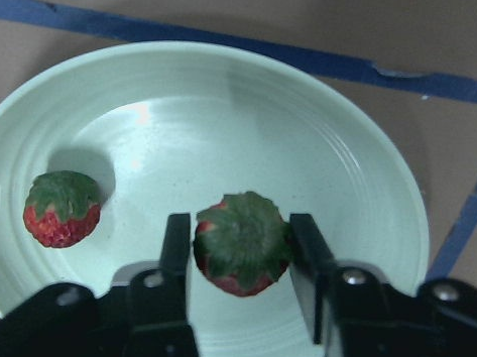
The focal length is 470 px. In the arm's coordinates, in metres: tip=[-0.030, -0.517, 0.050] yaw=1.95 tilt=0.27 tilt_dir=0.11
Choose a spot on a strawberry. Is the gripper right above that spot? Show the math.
Strawberry: pixel (62, 213)
Spot straight below the gripper: (241, 241)
Offset right in the image ≈ -0.072 m
Offset up in the image ≈ -0.007 m (measured in the arm's xy plane; from this camera angle, the point appears above the landing spot)
Image right, in the arm's axes = (cos(yaw), sin(yaw)) = (cos(1.95), sin(1.95)) = (-0.370, 0.929)
Image up, in the arm's axes = (-sin(yaw), cos(yaw)) = (-0.929, -0.370)
Move = offset right × image right + offset up × image up = -0.072 × (-0.370, 0.929) + (-0.007) × (-0.929, -0.370) = (0.033, -0.064) m
New position = tip + move = (-0.030, -0.517) + (0.033, -0.064) = (0.003, -0.581) m
Length of the move = √(0.033² + (-0.064)²) = 0.072 m
Lined up (within 0.02 m)? 0.072 ≥ 0.02, so no
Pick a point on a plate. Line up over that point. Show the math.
Plate: pixel (177, 125)
Spot straight below the gripper: (241, 241)
Offset right in the image ≈ -0.027 m
Offset up in the image ≈ 0.022 m
Image right, in the arm's axes = (cos(yaw), sin(yaw)) = (cos(1.95), sin(1.95)) = (-0.370, 0.929)
Image up, in the arm's axes = (-sin(yaw), cos(yaw)) = (-0.929, -0.370)
Move = offset right × image right + offset up × image up = -0.027 × (-0.370, 0.929) + 0.022 × (-0.929, -0.370) = (-0.010, -0.033) m
New position = tip + move = (-0.030, -0.517) + (-0.010, -0.033) = (-0.040, -0.550) m
Length of the move = √((-0.010)² + (-0.033)²) = 0.034 m
Lined up to begin with (within 0.02 m)? 0.034 ≥ 0.02, so no
